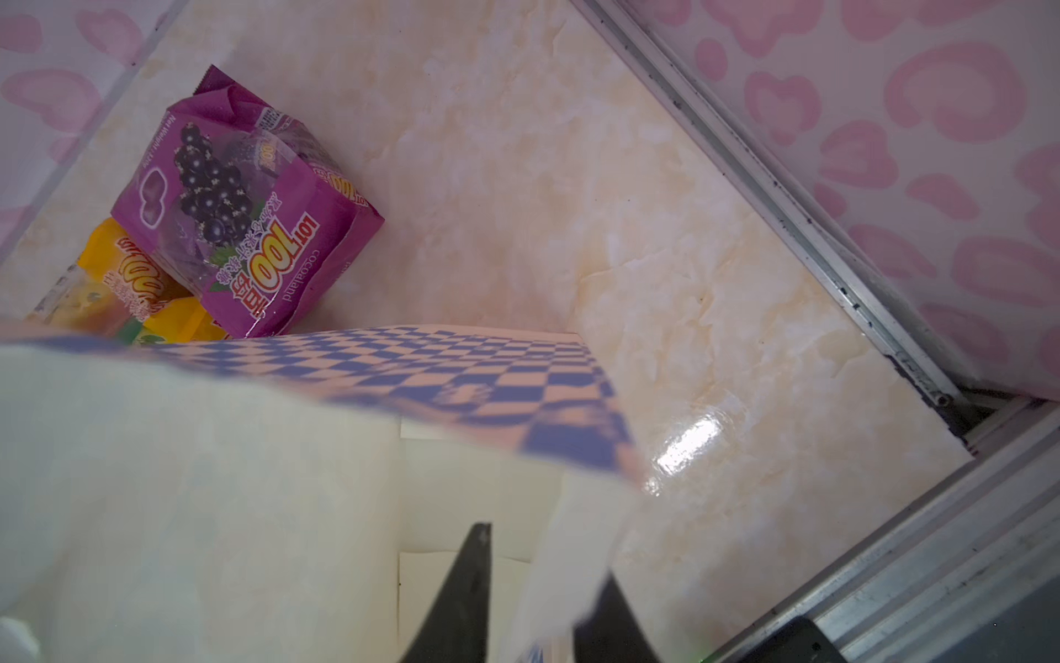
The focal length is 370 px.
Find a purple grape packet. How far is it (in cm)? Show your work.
Position in the image: (240, 205)
Edge pixels: (173, 276), (311, 135)
Size in pixels = sqrt((311 - 173)^2 + (276 - 135)^2) = 197 px
True size: about 14.0 cm
Depth = focal length * true size / size in pixels = 370 * 14.0 / 197 = 26.3 cm
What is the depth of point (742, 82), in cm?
29.6
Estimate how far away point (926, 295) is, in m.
0.297
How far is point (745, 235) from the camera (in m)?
0.286
